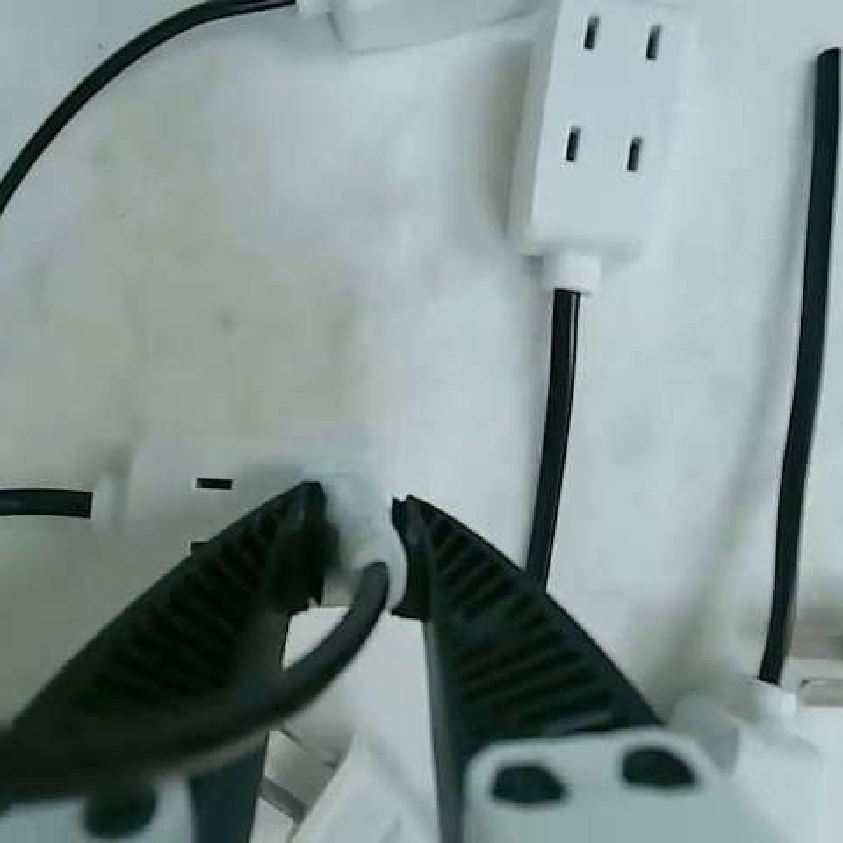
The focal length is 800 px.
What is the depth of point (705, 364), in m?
0.166
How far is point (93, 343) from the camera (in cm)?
17.3
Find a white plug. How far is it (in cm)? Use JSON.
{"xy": [167, 492], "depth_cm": 15.2}
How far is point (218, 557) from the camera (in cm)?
11.3
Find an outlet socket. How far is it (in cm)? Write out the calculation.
Position in the image: (601, 132)
Edges: (523, 120), (670, 143)
Apparent size = √((670 − 523)² + (143 − 120)²) = 149 px
Physical size ≈ 2.8 cm
Depth = focal length × physical size ÷ apparent size = 800 × 2.8 ÷ 149 = 15.0 cm
